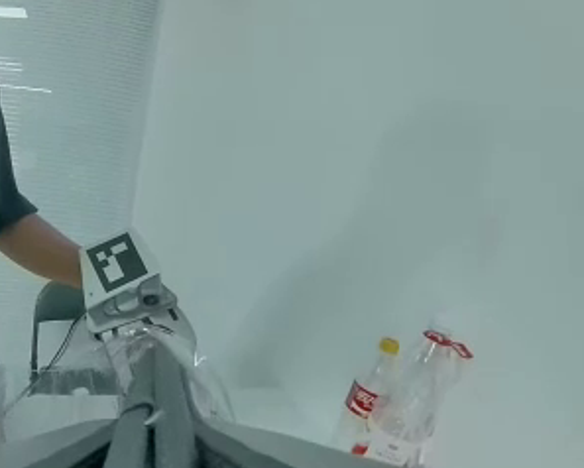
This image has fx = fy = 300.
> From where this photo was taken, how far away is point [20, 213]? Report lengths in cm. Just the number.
27.4
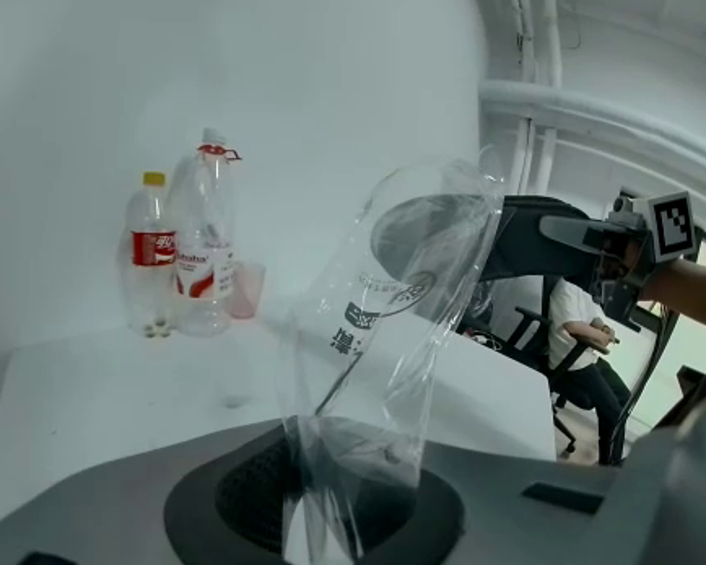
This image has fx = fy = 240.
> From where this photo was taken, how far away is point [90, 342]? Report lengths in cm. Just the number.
22.3
